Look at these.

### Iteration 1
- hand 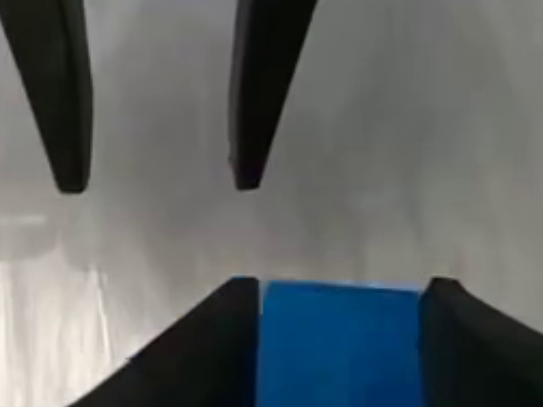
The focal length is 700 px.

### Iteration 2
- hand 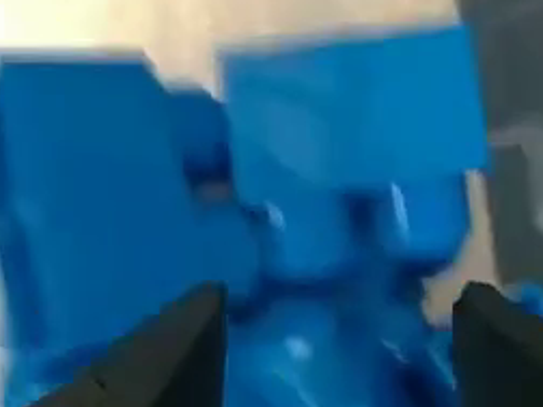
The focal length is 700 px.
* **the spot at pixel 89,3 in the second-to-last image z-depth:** 198 mm.
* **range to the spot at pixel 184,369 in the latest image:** 77 mm.
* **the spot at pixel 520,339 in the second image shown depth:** 81 mm.
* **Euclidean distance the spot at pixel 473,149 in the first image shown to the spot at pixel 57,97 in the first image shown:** 114 mm.
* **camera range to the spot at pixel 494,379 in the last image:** 85 mm.
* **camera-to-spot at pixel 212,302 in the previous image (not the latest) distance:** 96 mm.
